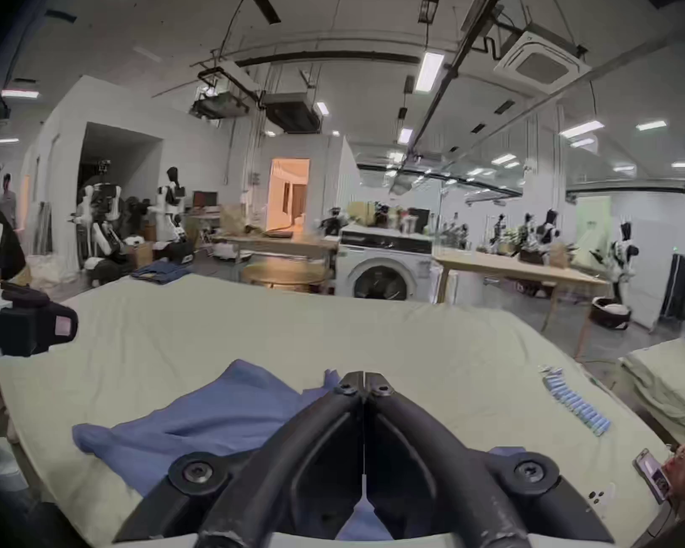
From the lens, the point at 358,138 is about 7.83 metres away.
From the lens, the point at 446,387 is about 0.49 metres away.
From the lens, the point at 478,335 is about 0.75 metres away.
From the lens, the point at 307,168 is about 6.21 metres away.
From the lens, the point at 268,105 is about 4.38 metres away.
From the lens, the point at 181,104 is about 3.79 metres away.
